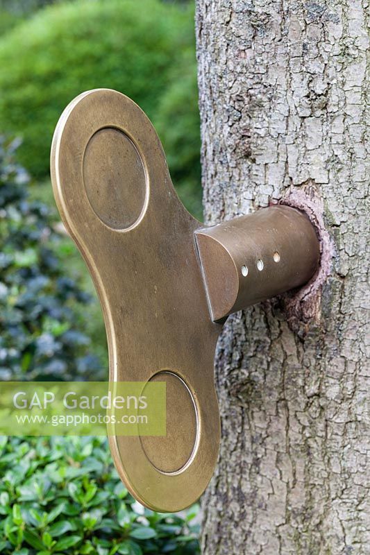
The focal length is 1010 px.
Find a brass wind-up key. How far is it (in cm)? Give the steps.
Pixel: (166, 283)
Edges: (124, 96), (204, 488)
Size in the image = √((204 - 124)² + (488 - 96)²) = 400 px
Physical size ≈ 41.9 cm
Depth = focal length × physical size / size in the image = 1010 × 41.9 / 400 = 105.8 cm
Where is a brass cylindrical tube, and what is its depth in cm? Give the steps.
Pixel: (256, 257)
Edges: (205, 282), (313, 229)
Size in the image = √((313 - 205)² + (282 - 229)²) = 120 px
Physical size ≈ 13.3 cm
Depth = focal length × physical size / size in the image = 1010 × 13.3 / 120 = 111.9 cm
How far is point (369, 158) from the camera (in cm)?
119.2
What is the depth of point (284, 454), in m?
1.28
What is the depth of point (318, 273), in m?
1.22
